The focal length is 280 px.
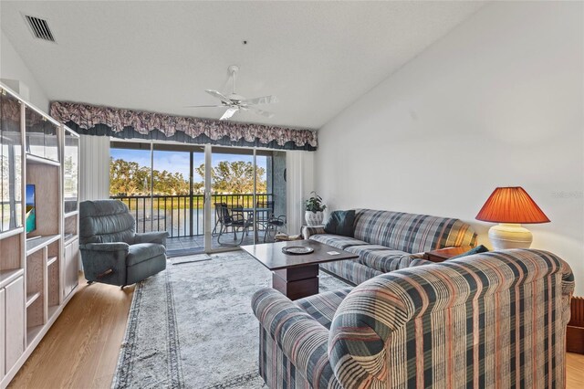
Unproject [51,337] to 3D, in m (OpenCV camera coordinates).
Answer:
(-1.89, 1.12, 2.23)

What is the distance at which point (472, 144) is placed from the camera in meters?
3.09

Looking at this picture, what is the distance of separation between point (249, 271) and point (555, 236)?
3271mm

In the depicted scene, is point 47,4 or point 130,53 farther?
point 130,53

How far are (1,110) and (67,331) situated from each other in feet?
5.72

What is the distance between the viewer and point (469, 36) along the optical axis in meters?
3.08

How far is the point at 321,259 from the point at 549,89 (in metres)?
2.46

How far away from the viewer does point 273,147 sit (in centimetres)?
538

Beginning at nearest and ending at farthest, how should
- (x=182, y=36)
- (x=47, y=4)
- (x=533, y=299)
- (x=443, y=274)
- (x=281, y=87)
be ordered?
(x=443, y=274), (x=533, y=299), (x=47, y=4), (x=182, y=36), (x=281, y=87)

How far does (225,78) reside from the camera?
365cm

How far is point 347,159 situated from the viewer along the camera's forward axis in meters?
4.96

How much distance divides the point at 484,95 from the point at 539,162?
88 centimetres

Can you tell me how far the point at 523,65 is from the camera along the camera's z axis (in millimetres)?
2639

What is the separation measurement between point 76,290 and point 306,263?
8.81 feet

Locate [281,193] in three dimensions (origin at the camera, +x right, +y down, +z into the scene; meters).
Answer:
(-0.22, -0.03, 5.85)

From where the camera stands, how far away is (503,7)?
2771mm

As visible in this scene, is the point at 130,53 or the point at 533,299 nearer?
the point at 533,299

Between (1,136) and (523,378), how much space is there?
296 cm

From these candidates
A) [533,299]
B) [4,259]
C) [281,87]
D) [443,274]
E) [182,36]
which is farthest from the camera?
[281,87]

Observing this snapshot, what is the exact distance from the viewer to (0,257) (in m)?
1.84

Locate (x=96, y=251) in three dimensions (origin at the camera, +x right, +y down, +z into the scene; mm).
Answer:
(-2150, 626, 3119)

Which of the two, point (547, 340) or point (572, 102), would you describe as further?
point (572, 102)

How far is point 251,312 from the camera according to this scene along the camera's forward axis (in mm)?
2641
